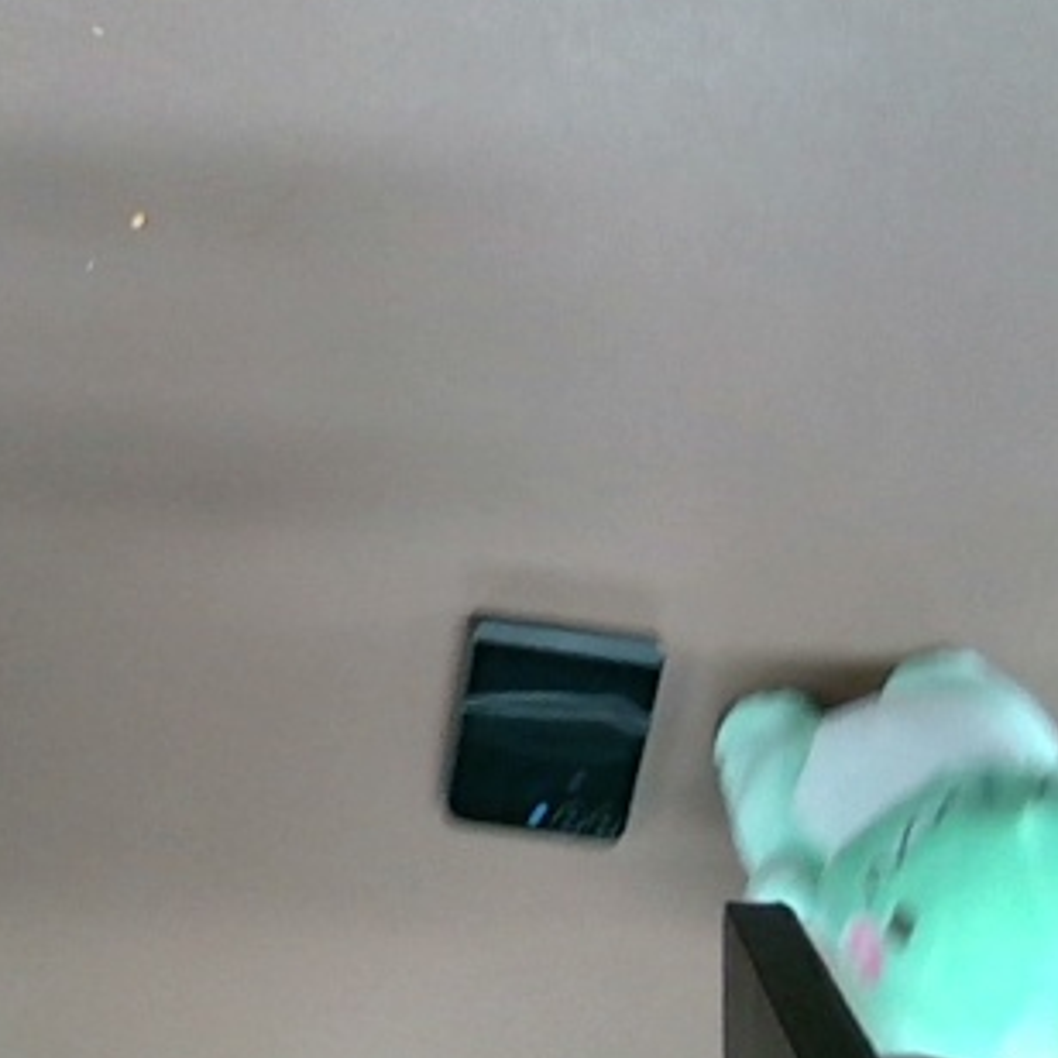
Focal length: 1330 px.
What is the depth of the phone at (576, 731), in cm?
49.6
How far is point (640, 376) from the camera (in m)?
0.468
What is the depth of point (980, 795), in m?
0.362
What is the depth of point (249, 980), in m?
0.538
